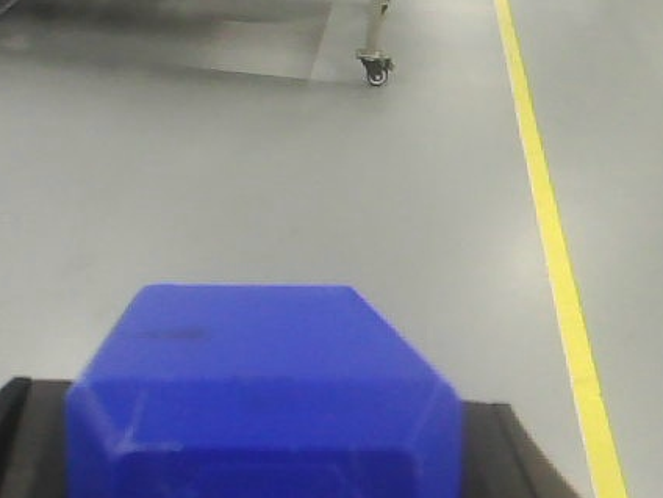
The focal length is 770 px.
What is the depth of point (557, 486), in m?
0.110
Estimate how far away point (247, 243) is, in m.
1.816
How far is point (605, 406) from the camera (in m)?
1.422
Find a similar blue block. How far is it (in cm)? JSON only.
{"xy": [263, 447], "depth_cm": 7.7}
